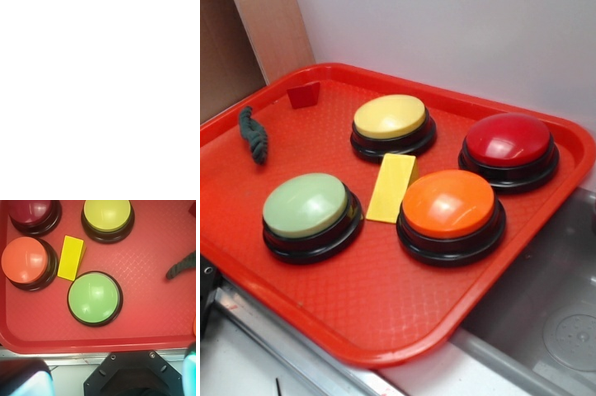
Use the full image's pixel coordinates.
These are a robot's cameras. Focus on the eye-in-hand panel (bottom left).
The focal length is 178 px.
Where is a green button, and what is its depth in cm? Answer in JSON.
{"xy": [93, 297], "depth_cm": 25.8}
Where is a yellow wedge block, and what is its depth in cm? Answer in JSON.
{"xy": [71, 257], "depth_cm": 28.6}
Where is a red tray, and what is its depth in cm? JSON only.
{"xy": [118, 340], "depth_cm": 28.7}
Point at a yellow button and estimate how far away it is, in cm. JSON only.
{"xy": [107, 210], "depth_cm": 27.8}
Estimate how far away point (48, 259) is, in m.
0.271
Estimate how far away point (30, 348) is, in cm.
27.7
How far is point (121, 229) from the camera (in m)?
0.285
